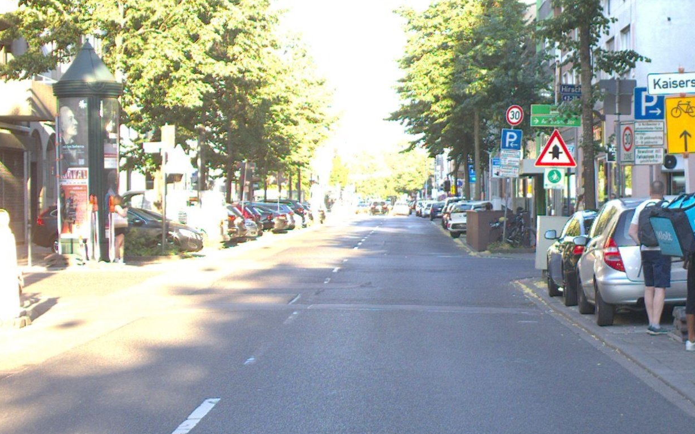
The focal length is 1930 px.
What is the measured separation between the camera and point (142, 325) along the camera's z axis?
2426 centimetres

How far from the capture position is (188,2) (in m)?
49.6

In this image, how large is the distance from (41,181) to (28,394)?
49042mm

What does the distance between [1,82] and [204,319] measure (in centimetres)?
3419

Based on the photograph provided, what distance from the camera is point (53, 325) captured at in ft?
81.2

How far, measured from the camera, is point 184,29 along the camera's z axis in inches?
1996

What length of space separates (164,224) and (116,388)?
36572 millimetres

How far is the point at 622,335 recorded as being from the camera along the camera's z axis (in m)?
22.2

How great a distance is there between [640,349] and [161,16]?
32.6 m

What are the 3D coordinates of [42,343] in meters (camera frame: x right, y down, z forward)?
(-3.37, 1.40, 21.46)

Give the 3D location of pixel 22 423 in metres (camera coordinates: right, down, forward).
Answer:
(-2.26, 1.43, 13.50)

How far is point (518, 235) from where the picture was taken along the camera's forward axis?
187 ft

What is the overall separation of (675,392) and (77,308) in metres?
14.3

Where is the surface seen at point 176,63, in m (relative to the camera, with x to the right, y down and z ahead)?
(-4.29, -3.82, 48.60)

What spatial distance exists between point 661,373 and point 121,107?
102 feet

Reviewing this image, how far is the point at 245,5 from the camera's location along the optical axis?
4895 centimetres

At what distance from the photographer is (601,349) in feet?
68.3

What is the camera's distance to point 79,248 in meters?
44.1
